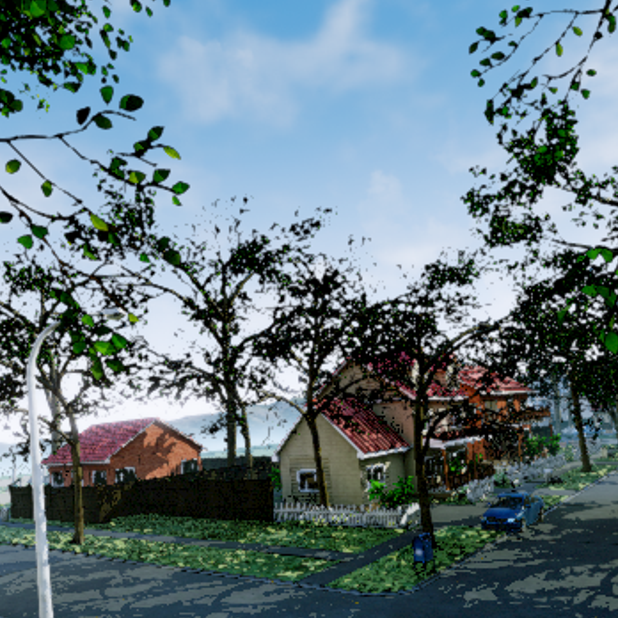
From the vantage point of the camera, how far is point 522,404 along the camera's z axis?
194ft

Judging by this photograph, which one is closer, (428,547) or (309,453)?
(428,547)

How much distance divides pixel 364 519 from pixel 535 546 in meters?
8.03

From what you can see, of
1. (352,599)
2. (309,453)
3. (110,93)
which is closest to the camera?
(110,93)

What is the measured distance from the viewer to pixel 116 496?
1403 inches

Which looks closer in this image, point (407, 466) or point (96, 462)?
point (407, 466)

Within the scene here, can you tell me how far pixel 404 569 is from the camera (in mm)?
18705

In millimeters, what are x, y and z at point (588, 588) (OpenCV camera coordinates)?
(8076, 8146, 15547)

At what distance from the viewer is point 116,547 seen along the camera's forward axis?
26.6 metres

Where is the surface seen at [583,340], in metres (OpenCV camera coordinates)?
(13.29, 1.77, 28.14)

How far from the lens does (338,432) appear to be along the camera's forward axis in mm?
32349

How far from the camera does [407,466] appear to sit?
3482 cm

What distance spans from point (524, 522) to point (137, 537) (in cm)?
1967

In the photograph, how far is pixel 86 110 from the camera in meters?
5.32

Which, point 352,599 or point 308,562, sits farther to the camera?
point 308,562

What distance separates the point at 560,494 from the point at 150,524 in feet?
80.5

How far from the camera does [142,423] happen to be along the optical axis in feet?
161

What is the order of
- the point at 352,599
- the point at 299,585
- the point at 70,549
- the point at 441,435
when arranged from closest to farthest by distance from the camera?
1. the point at 352,599
2. the point at 299,585
3. the point at 70,549
4. the point at 441,435

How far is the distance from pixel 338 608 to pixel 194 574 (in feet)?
25.1

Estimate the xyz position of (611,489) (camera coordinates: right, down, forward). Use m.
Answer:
(18.12, 11.01, 33.28)

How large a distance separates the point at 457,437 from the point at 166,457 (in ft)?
88.2

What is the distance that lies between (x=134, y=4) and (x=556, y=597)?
745 inches

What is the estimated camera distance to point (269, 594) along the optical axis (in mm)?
17305
